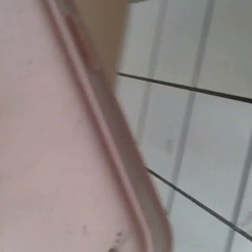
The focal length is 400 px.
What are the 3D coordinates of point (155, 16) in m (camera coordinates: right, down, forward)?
(0.036, -0.131, 0.492)

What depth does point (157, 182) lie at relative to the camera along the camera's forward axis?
0.439m

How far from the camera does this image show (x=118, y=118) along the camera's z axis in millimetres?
161

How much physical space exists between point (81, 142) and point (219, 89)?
0.756ft

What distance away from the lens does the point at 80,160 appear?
0.151 meters

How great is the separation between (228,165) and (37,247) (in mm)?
214

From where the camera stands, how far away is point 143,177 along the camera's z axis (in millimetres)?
154

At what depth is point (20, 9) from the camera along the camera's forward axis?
0.170 metres

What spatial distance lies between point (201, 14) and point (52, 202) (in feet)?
0.981

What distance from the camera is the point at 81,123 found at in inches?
6.02

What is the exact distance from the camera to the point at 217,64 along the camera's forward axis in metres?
0.364

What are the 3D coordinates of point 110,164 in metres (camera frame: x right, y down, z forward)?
(-0.006, 0.014, 0.147)

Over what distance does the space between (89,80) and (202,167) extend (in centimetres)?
23.1

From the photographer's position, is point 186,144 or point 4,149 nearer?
point 4,149

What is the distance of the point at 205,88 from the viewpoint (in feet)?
1.234

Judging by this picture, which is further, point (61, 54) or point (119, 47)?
point (119, 47)

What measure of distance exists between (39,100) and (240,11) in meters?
0.240

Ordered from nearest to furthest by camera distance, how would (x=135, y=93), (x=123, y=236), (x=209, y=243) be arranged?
(x=123, y=236) < (x=209, y=243) < (x=135, y=93)

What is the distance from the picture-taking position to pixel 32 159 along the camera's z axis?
0.161 metres

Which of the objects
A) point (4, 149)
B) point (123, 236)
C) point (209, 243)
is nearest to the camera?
point (123, 236)

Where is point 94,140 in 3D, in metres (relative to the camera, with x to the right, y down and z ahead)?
(-0.012, 0.005, 0.150)

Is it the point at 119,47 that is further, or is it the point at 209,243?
the point at 119,47

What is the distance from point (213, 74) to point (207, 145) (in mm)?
64
